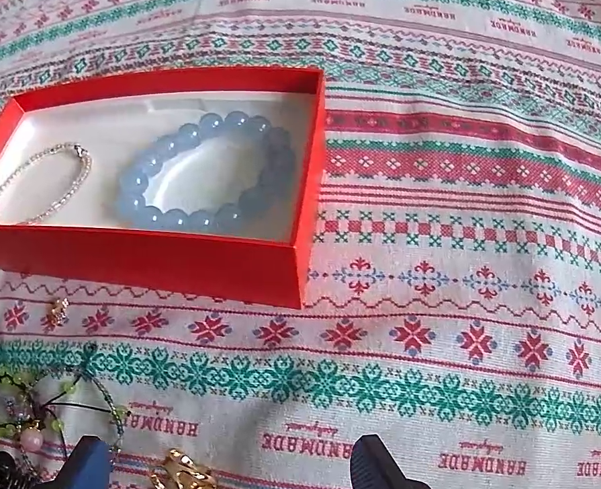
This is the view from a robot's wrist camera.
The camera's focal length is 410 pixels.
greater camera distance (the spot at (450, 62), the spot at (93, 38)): The spot at (93, 38).
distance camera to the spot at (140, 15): 32.3cm.
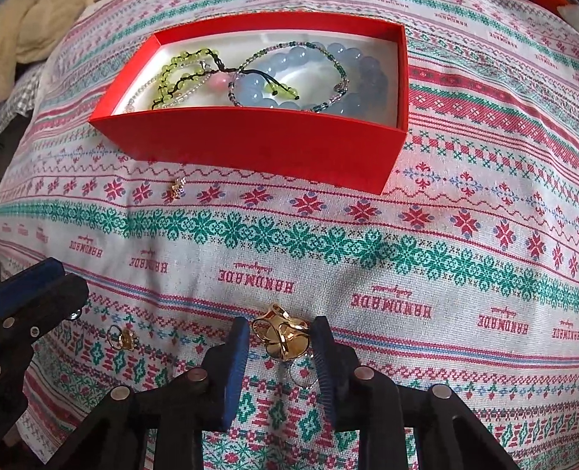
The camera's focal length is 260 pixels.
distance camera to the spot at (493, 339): 10.7cm.
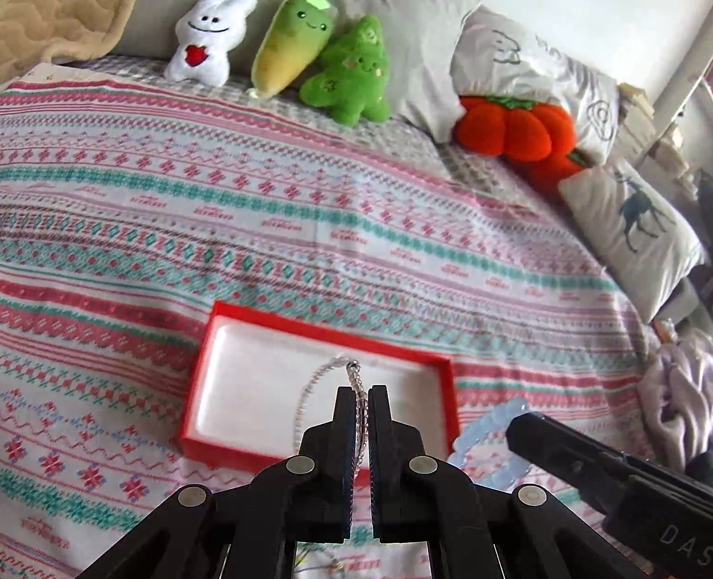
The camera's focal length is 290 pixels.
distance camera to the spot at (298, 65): 47.7cm.
